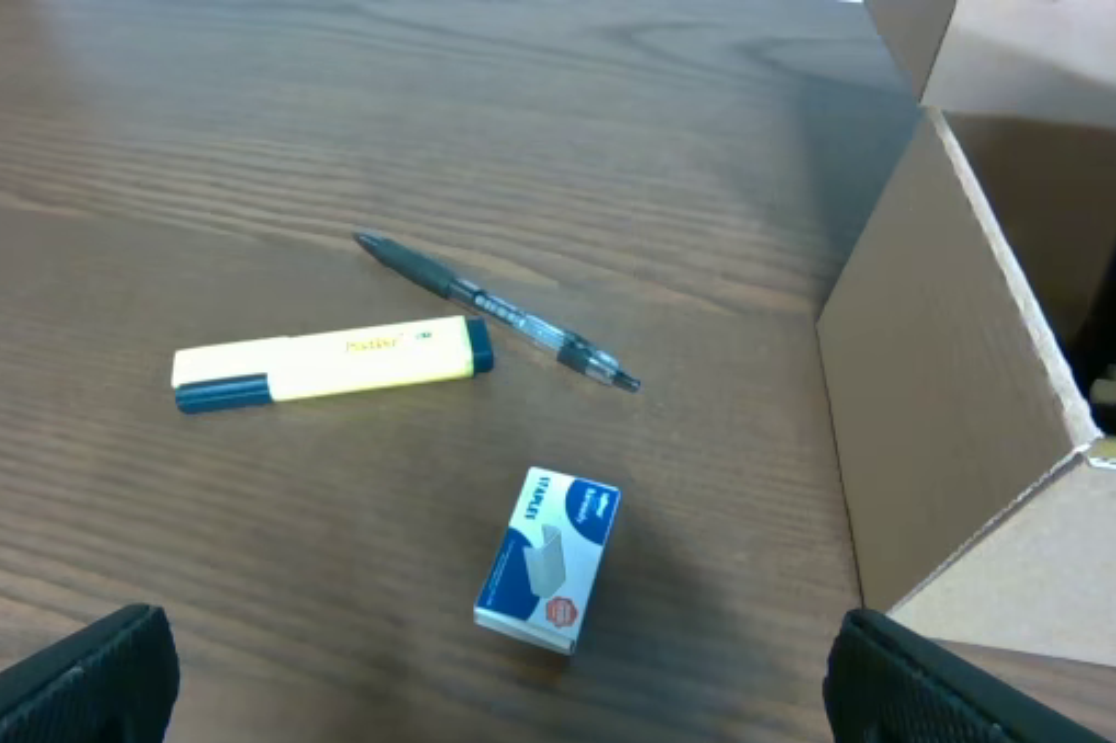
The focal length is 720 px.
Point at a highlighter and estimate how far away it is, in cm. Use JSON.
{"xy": [279, 369], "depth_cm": 25.9}
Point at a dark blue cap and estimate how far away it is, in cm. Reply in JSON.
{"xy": [231, 393], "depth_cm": 25.6}
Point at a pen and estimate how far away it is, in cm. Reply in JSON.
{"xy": [575, 351], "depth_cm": 27.9}
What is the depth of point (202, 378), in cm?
25.5
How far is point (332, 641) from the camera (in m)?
0.21
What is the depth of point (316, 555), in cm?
22.9
